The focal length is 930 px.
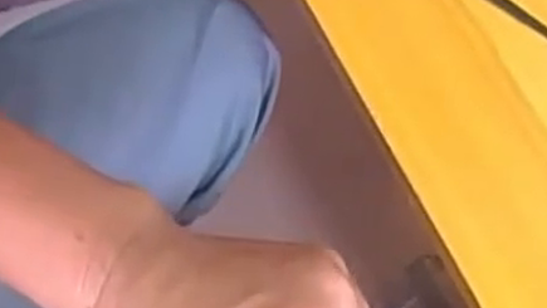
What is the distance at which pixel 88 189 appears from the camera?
357mm

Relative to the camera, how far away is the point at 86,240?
0.341m

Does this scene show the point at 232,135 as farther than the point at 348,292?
Yes

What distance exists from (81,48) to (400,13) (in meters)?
0.191

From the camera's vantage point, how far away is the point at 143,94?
54.5cm

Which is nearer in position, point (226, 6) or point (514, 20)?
point (514, 20)

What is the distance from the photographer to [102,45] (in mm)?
551

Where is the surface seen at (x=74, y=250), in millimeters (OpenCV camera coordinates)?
(-72, 35, 340)

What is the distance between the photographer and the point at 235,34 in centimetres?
57.5

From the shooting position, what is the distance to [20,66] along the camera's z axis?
21.57 inches

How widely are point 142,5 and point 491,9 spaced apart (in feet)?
0.685

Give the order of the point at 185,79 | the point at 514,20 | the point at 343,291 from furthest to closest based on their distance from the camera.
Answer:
the point at 185,79, the point at 514,20, the point at 343,291

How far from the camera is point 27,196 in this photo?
1.131 feet

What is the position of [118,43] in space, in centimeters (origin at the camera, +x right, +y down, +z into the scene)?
(-9.1, -6.5, 55.1)

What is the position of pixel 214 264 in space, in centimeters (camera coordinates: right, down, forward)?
(-2.1, 3.9, 33.1)

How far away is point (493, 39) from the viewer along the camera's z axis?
48.0 centimetres

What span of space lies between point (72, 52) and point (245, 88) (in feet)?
0.358

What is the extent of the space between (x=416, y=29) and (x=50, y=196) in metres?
0.227

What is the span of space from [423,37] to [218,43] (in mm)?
135

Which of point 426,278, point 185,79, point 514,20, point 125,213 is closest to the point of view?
point 125,213

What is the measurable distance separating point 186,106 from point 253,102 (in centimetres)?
6.4

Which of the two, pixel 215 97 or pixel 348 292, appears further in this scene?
pixel 215 97

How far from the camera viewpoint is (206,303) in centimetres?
31.6
